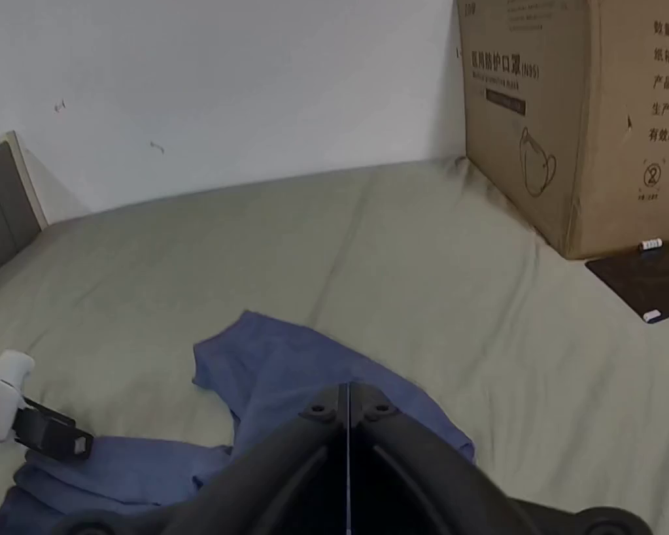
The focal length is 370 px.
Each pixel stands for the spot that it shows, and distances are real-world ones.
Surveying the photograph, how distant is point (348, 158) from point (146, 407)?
868 millimetres

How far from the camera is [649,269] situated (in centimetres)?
45.4

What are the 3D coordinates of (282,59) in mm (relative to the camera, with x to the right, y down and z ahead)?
(-147, -564, 902)

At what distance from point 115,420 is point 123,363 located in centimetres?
10.4

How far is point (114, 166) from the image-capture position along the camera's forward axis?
1.054 m

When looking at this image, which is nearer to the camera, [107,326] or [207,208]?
[107,326]

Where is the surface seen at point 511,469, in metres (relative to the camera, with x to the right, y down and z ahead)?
(0.154, 0.184, 0.277)

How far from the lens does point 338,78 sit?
0.933 m

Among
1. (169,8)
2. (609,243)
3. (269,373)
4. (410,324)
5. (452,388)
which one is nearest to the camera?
(452,388)

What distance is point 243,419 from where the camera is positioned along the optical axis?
363 millimetres

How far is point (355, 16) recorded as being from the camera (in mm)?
838

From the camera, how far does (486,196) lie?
765 millimetres

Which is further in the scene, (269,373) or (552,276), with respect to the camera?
(552,276)

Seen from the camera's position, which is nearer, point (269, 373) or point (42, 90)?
point (269, 373)

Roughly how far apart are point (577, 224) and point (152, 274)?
76.2 cm

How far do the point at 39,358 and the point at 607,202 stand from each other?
0.948 m

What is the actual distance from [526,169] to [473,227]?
6.42 inches

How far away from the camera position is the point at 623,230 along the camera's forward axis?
1.612ft

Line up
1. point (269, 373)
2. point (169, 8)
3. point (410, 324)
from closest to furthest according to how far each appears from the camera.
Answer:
point (269, 373) < point (410, 324) < point (169, 8)

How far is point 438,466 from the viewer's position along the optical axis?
0.228ft

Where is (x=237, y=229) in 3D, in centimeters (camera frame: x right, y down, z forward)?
(-21.5, -8.2, 79.6)

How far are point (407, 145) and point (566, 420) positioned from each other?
2.942 ft

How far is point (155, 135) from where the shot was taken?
100.5cm
